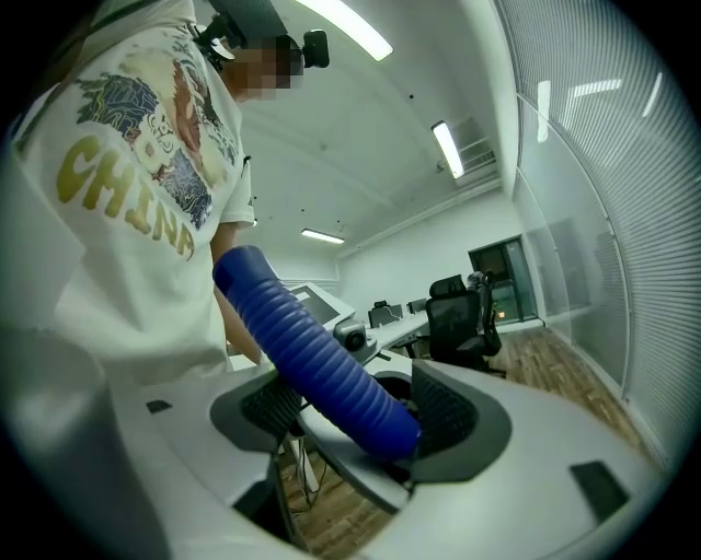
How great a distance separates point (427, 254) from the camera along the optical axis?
12.869 feet

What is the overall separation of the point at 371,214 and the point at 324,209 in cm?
136.1

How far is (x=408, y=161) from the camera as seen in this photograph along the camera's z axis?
287.5 cm

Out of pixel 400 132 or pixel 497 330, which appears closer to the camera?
pixel 400 132

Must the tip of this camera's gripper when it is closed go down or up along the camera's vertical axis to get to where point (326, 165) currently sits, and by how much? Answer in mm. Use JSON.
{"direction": "up", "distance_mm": 2139}

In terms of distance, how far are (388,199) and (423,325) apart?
333.2 cm

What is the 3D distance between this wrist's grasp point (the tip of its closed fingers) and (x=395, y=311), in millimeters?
2680

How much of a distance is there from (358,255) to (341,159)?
3088 millimetres

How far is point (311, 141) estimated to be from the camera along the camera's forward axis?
2.20 metres

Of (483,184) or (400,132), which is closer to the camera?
(400,132)

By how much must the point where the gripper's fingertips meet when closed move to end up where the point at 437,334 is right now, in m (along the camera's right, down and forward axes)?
(0.781, 0.476, 1.271)

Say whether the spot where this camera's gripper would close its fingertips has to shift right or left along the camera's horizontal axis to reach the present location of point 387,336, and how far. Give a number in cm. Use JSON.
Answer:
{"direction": "right", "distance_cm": 34.1}

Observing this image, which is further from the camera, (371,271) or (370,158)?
(371,271)

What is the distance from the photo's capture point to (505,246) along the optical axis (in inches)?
112.15

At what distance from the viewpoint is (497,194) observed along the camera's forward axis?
2.74 metres

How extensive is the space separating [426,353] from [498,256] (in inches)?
105.50

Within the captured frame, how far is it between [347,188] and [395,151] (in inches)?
50.66

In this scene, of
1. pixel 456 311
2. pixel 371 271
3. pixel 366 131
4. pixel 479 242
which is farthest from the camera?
pixel 371 271

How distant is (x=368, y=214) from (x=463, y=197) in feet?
8.12

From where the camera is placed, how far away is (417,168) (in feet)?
10.11

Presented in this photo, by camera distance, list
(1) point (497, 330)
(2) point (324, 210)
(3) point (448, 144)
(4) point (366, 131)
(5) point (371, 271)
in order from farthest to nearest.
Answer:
(5) point (371, 271) > (2) point (324, 210) > (1) point (497, 330) > (4) point (366, 131) > (3) point (448, 144)

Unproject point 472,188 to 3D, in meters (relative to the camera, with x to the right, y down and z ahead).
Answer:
(2.601, -1.935, 2.883)

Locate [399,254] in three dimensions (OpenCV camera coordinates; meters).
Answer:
(1.261, -0.627, 4.429)

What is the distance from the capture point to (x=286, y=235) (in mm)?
4528

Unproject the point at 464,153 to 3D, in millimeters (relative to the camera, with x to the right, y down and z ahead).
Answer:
(2201, -2444, 2426)

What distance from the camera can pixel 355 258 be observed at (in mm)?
5436

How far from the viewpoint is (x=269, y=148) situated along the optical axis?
6.879ft
